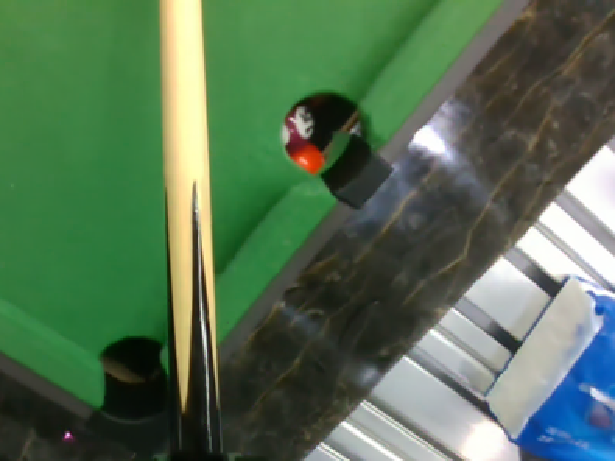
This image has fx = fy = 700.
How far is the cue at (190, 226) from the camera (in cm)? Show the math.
Physical span: about 1.1 cm
Edges: (166, 227), (210, 226)
Span in the image = sqrt((210 - 166)^2 + (227 - 226)^2) = 44 px
Depth = focal length * physical span / span in the image = 700 * 1.1 / 44 = 17.5 cm
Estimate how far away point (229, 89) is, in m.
0.296
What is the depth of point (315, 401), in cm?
42.4
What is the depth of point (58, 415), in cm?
41.4
